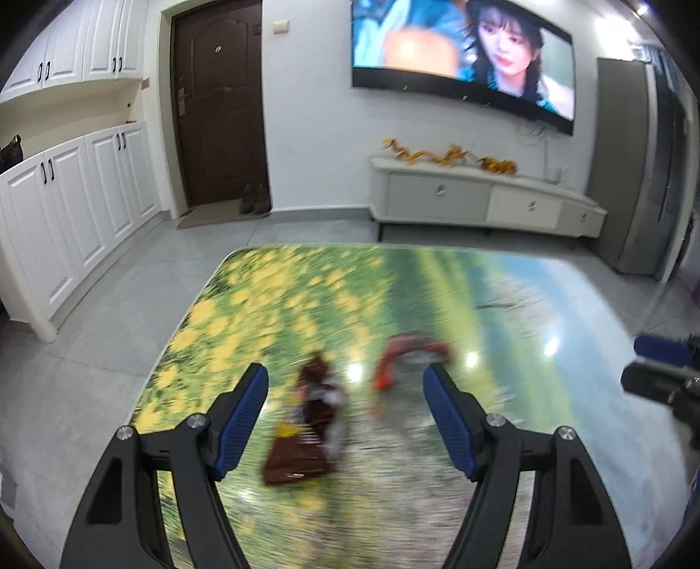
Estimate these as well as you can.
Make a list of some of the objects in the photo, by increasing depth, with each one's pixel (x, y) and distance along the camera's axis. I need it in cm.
1. red curved object: [397, 345]; 20.1 cm
2. white cabinet: [137, 170]; 144.9 cm
3. dark shoe: [262, 202]; 175.5 cm
4. dark shoe: [246, 205]; 178.7 cm
5. brown doormat: [227, 211]; 187.2 cm

